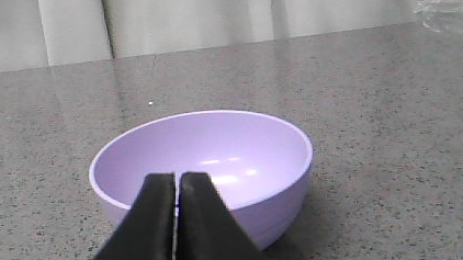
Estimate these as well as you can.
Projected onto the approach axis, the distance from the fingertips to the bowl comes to twenty-two centimetres.
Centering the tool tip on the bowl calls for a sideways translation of five centimetres right.
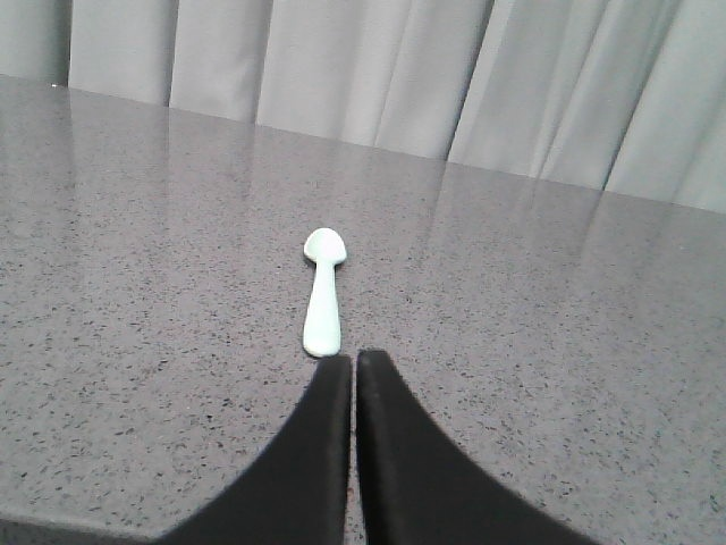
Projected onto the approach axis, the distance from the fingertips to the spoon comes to twenty-nine centimetres.
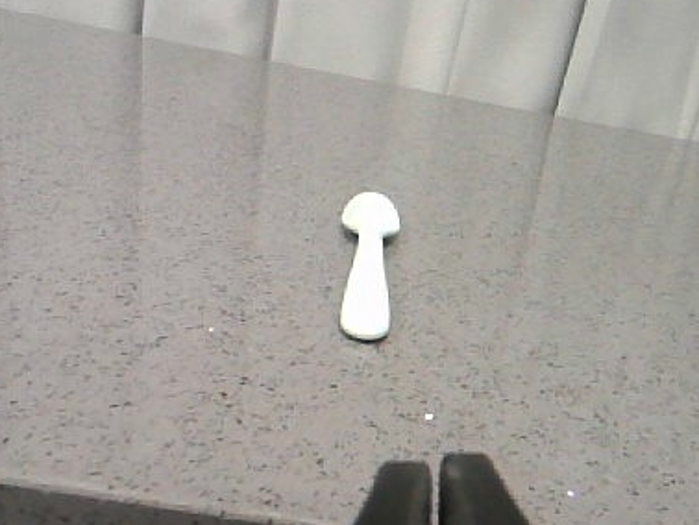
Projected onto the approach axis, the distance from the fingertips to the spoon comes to thirty-eight centimetres.
